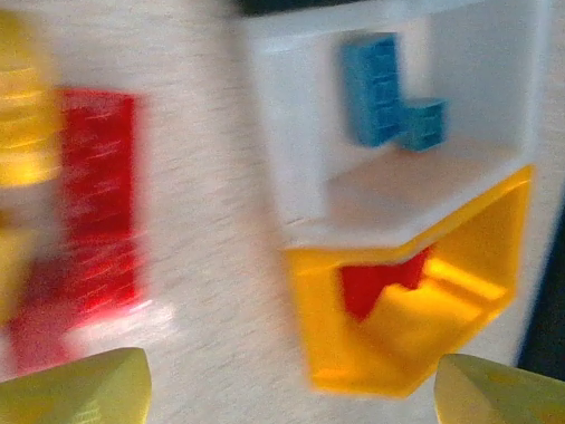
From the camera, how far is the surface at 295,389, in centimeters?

33.8 centimeters

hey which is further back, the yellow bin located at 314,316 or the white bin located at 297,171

the yellow bin

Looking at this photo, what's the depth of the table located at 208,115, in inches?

9.0 inches

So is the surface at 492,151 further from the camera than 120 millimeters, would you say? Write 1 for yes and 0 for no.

1

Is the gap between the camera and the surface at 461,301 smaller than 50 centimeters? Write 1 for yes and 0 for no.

1

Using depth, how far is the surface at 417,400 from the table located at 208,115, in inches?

15.6 inches

